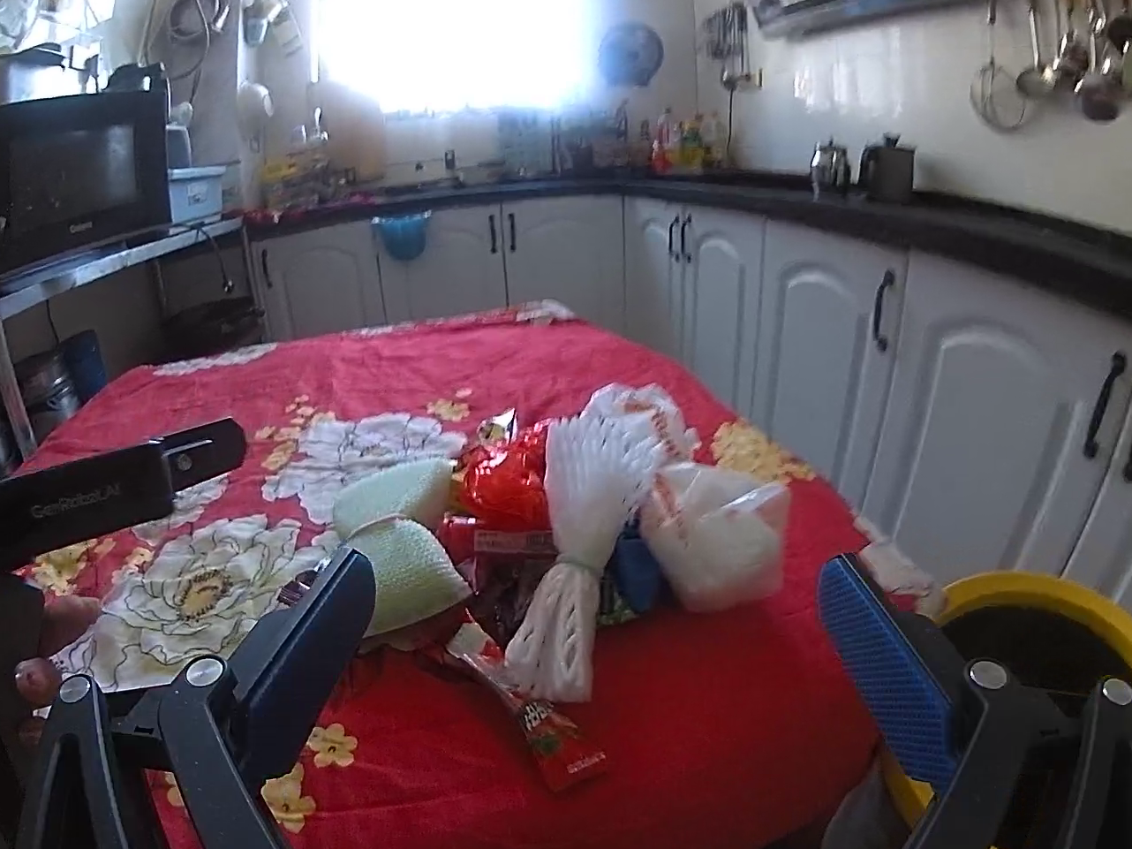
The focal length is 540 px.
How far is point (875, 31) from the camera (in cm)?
112.6
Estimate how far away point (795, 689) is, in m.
0.221
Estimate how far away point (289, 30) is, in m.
1.544
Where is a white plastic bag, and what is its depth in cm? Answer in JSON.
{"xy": [712, 526], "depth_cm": 24.7}
